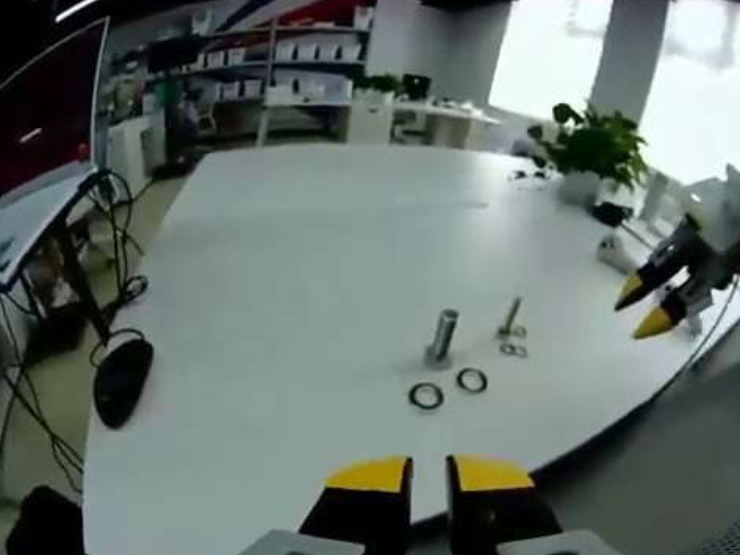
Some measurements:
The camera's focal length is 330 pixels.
more distant of the white table located at (293, 239) / the large threaded stud located at (443, 335): The white table.
the potted plant located at (598, 147) depth: 793 mm.
depth to the small bolt located at (510, 313): 382 mm.
